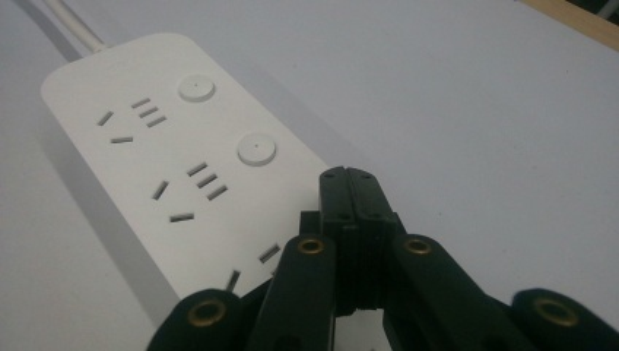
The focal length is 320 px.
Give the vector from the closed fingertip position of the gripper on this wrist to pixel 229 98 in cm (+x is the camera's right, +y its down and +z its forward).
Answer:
(-4.3, -3.9, 2.4)

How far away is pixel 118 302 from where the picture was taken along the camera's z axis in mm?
118

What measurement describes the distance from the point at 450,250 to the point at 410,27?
17.4 cm

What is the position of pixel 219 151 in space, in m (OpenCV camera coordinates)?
(-0.034, -0.009, 0.121)

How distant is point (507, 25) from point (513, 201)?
0.555 ft

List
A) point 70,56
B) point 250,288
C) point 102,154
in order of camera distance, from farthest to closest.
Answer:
1. point 70,56
2. point 102,154
3. point 250,288

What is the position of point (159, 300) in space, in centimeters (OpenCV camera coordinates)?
(-5.6, 4.7, 11.9)

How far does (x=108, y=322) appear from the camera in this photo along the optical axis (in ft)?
0.37

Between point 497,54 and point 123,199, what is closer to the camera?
point 123,199

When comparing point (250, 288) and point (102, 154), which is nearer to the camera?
point (250, 288)

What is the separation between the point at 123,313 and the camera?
116 millimetres

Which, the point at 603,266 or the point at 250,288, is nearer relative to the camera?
the point at 250,288

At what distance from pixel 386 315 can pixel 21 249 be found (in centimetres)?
14.1

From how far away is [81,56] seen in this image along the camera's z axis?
0.18 meters

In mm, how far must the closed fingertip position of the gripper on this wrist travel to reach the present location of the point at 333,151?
57

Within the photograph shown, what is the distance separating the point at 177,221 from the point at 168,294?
0.116ft

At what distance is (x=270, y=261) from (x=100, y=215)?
8.5 cm

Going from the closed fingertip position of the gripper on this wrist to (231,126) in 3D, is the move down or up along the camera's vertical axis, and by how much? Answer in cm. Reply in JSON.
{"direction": "up", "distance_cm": 2.6}

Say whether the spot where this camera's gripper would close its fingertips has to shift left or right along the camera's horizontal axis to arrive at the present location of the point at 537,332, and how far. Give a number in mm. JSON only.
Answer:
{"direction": "right", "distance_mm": 28}

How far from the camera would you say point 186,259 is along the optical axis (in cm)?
9.8

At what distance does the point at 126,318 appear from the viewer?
0.12m

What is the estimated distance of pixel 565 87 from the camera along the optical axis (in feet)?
0.71

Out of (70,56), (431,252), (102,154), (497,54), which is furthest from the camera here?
(497,54)

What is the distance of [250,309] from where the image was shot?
6.2 centimetres

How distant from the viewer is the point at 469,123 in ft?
0.62

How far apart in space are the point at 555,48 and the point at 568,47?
0.01 metres

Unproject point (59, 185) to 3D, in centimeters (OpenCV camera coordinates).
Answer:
(-11.1, 0.4, 14.0)
